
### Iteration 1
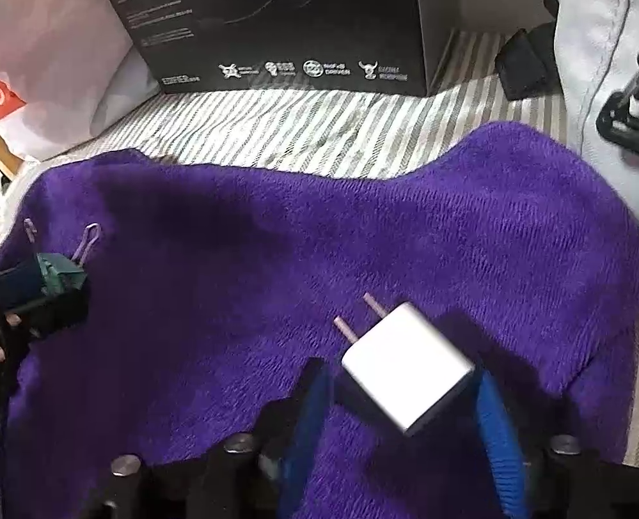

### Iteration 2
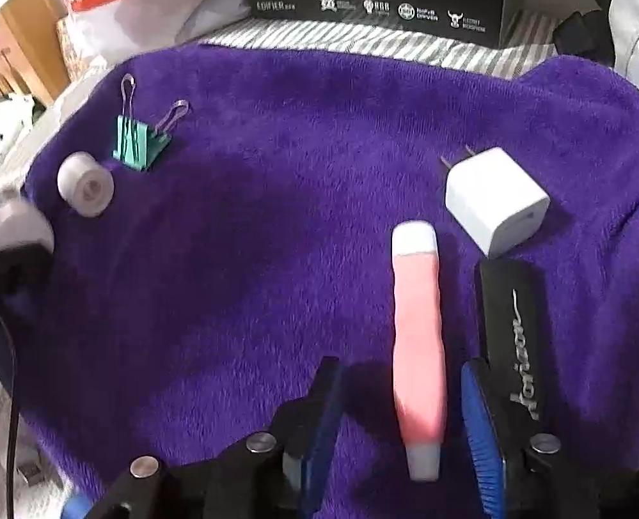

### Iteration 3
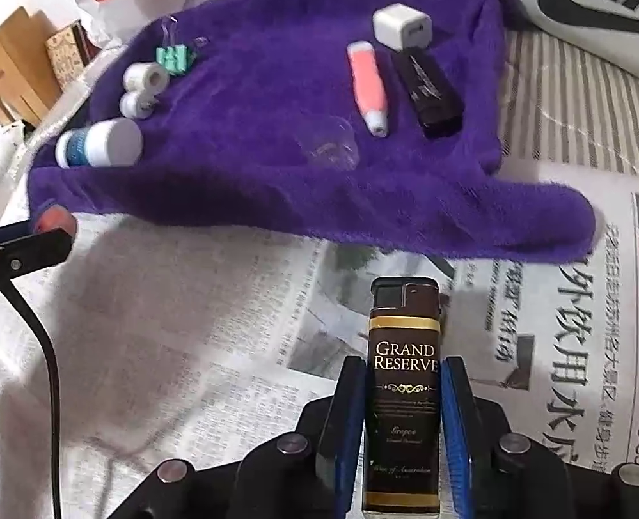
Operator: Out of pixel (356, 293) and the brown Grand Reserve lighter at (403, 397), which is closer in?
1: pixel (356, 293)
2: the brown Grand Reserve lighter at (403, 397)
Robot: 2
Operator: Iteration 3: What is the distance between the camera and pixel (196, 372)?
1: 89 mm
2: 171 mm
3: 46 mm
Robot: 2
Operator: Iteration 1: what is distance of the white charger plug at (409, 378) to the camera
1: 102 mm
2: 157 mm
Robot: 1
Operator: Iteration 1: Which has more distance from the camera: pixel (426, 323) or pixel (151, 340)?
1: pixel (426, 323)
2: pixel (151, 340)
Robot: 2
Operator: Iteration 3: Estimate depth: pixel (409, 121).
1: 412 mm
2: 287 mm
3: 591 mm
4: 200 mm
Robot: 4
